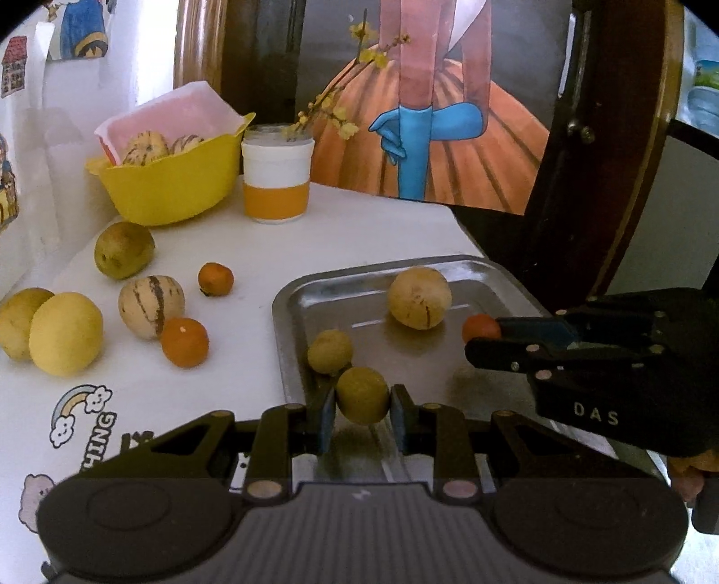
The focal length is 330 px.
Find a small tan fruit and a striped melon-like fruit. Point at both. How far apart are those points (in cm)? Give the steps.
Small tan fruit: pixel (330, 351), depth: about 19.7 cm
Striped melon-like fruit: pixel (151, 301), depth: about 18.4 cm
Offset in the image plane: about 12.2 cm
Depth offset = 19.7 - 18.4 = 1.3 cm
Total distance = sqrt(offset in the image plane^2 + depth offset^2) = sqrt(12.2^2 + 1.3^2) = 12.3 cm
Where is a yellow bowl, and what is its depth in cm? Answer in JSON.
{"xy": [175, 187], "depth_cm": 29.0}
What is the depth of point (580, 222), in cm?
71.6
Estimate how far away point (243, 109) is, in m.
0.533
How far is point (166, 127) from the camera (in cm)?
29.2
